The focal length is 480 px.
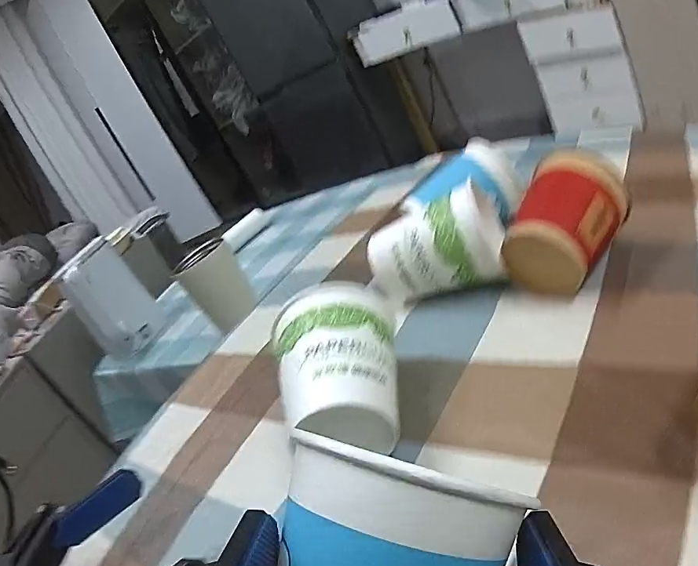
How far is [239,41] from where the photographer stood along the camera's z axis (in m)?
2.307

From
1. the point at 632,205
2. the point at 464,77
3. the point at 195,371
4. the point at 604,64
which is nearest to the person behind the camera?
the point at 632,205

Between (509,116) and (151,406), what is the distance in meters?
2.139

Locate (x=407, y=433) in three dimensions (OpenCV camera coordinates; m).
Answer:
(0.032, 0.084, 0.260)

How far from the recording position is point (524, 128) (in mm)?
2267

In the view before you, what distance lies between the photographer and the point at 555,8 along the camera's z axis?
56.52 inches

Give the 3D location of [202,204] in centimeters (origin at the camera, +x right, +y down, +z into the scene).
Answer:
(-111.5, -63.9, 358.8)

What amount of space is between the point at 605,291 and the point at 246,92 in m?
3.028

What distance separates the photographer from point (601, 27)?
138.6 centimetres

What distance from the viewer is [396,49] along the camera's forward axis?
185.0 centimetres

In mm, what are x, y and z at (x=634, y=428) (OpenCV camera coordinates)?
(135, 63, 192)

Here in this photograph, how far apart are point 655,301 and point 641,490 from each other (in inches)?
5.51

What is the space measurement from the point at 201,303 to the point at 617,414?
58.5cm

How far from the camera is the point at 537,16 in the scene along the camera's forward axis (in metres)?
1.485

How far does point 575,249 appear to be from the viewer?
27.4cm

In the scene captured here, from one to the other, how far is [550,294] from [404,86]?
7.708 ft

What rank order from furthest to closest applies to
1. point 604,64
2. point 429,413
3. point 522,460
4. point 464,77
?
1. point 464,77
2. point 604,64
3. point 429,413
4. point 522,460

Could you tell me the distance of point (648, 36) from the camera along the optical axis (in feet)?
4.300

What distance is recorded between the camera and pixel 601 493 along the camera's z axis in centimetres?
17.2

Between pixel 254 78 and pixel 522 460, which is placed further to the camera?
pixel 254 78

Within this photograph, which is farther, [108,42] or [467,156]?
[108,42]

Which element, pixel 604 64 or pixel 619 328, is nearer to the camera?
pixel 619 328

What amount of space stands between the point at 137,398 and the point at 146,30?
3338mm
